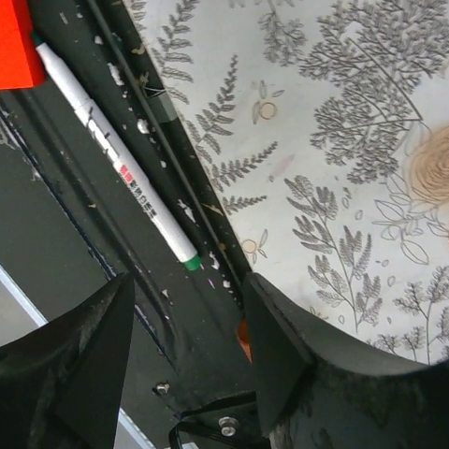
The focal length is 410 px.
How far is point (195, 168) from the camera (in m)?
0.202
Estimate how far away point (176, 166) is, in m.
0.201
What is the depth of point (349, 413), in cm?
5.1
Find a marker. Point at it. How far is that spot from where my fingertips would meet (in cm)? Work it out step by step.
Where the fingertips would meet: at (187, 279), depth ≈ 14.9 cm
Marker: at (91, 116), depth ≈ 18.4 cm
Forward = object depth − fingertip depth = 18.4 − 14.9 = 3.5 cm
Right of the fingertips ≈ -4.4 cm
Down from the fingertips ≈ -7.0 cm
Distance = √(forward² + right² + down²) = √(3.5² + (-4.4)² + (-7.0)²) = 9.0 cm
